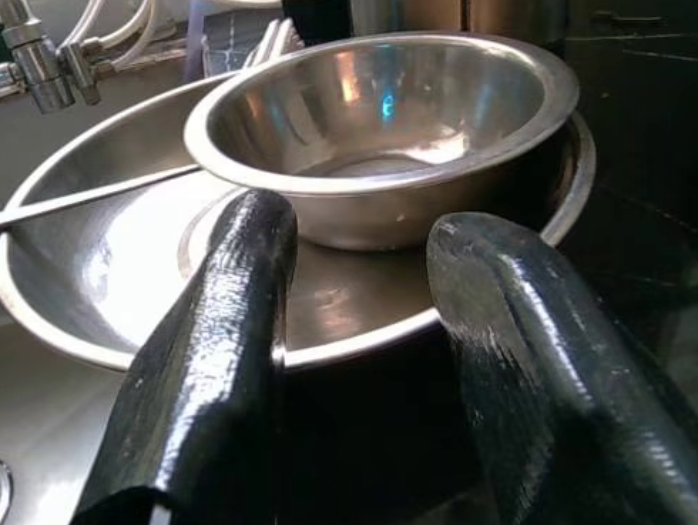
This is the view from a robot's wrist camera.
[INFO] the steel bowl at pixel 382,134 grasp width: 103 mm
